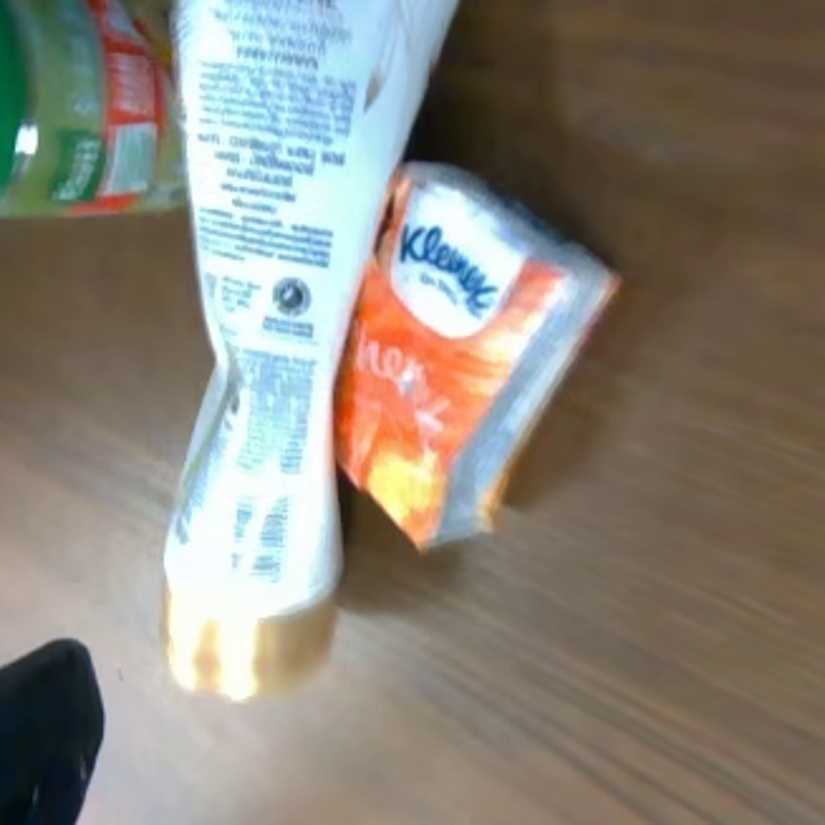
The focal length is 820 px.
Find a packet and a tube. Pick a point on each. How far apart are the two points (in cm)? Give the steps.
Packet: at (485, 293), depth ≈ 16.9 cm
Tube: at (311, 13), depth ≈ 17.2 cm
Gap across the image ≈ 7.0 cm
Depth gap = 17.2 - 16.9 = 0.3 cm
Total distance = √(gap across the image² + depth gap²) = √(7.0² + 0.3²) = 7.0 cm
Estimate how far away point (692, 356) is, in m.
0.176
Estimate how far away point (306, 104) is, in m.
0.174
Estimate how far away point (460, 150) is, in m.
0.196
